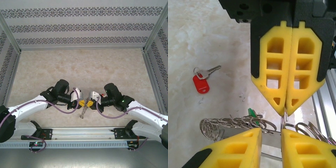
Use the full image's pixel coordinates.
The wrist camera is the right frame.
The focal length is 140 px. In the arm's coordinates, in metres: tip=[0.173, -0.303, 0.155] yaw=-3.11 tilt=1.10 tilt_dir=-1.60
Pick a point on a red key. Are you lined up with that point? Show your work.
Red key: at (201, 82)
Going straight down, the gripper lands at: (260, 163)
Error right in the image ≈ -0.124 m
Error up in the image ≈ 0.135 m
Image right, in the arm's axes = (cos(yaw), sin(yaw)) = (cos(-3.11), sin(-3.11)) = (-1.000, -0.032)
Image up, in the arm's axes = (-sin(yaw), cos(yaw)) = (0.032, -1.000)
Move = error right · image right + error up · image up = -0.124 · (-1.000, -0.032) + 0.135 · (0.032, -1.000) = (0.128, -0.131) m
Goal = tip + move = (0.173, -0.303) + (0.128, -0.131) = (0.301, -0.434) m
Length of the move = √(0.128² + (-0.131)²) = 0.183 m
Lined up (within 0.02 m)? 0.183 ≥ 0.02, so no
